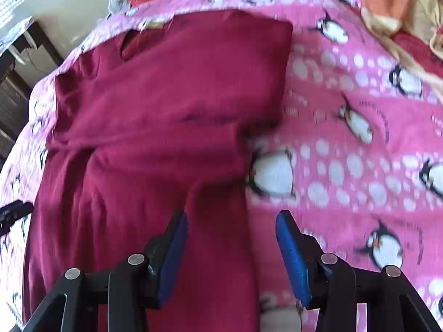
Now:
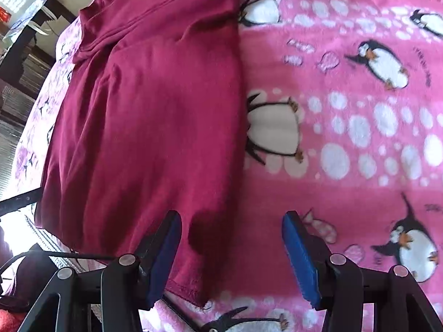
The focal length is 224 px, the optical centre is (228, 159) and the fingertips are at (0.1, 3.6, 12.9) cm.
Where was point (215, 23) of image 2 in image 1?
[221, 188]
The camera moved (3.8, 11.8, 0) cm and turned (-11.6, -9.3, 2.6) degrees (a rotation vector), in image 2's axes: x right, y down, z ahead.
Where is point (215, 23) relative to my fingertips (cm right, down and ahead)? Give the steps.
Match in image 1: (221, 188)
Lens distortion: too large to triangulate
Depth by eye ≈ 18.6 cm
Right of the camera ≈ -1.2 cm
Down from the camera ≈ -13.1 cm
Offset = (right, down, depth) − fingertips = (-1.2, -13.1, 18.6) − (0.1, 3.6, 12.9) = (-1.3, -16.7, 5.7) cm
Is that point where the fingertips would close? no
